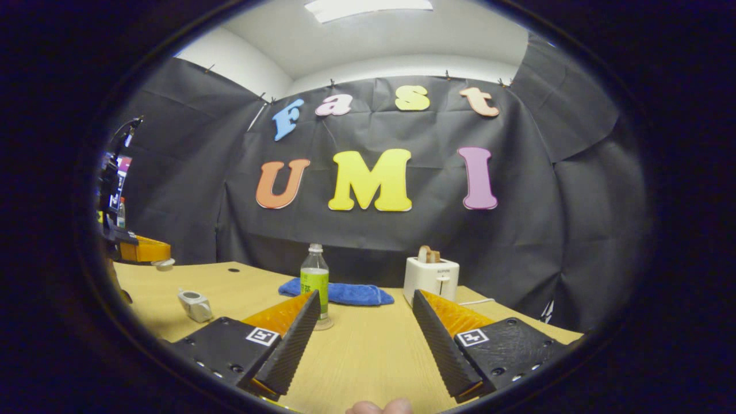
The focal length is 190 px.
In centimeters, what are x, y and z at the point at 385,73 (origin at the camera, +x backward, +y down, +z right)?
(-102.2, -120.0, 12.0)

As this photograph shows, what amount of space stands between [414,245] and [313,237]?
1.330ft

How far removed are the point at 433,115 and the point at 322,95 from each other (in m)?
0.810

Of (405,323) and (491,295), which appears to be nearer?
(405,323)

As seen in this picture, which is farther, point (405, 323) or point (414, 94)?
point (414, 94)

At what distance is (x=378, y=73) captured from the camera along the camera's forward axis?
1.040 m

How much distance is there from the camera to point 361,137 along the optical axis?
2.728 feet

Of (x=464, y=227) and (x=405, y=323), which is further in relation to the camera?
(x=464, y=227)

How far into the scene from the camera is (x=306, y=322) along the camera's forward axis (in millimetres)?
96

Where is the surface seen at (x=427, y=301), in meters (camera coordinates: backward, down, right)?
(-0.117, 0.075, 0.043)

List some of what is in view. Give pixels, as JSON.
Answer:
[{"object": "small white-grey teapot", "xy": [195, 305]}, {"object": "small pale round teapot lid", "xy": [164, 263]}]

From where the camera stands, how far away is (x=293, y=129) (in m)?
0.970

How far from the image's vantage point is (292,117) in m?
1.017

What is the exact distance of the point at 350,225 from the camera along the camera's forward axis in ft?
2.358

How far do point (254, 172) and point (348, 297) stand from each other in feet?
3.035

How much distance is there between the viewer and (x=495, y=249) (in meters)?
0.570

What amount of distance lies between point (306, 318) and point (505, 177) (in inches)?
31.50

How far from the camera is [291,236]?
0.746 metres
